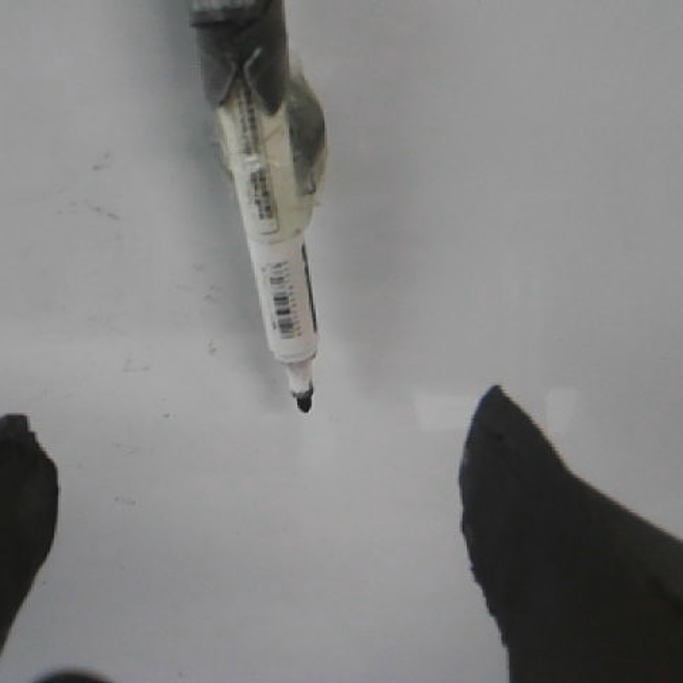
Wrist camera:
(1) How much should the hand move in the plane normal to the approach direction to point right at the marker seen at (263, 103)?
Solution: Right 0.2 centimeters; up 6.1 centimeters.
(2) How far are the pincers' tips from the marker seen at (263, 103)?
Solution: 8.8 centimeters.
